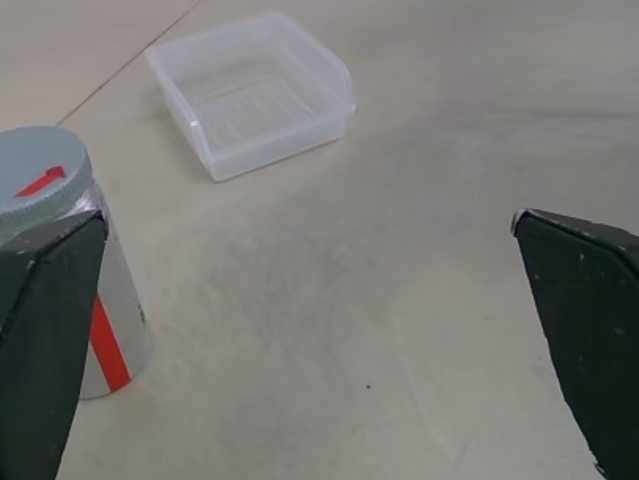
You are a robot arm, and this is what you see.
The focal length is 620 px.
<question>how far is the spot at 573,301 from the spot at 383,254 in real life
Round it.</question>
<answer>Estimated: 21 cm.</answer>
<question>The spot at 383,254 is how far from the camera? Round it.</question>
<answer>Somewhere near 30 cm.</answer>
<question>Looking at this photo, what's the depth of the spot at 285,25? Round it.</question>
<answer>The spot at 285,25 sits about 43 cm away.</answer>
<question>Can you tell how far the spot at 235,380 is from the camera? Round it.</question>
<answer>Looks like 26 cm.</answer>
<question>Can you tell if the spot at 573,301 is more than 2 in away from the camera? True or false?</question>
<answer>True</answer>
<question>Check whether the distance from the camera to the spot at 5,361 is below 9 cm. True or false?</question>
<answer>True</answer>
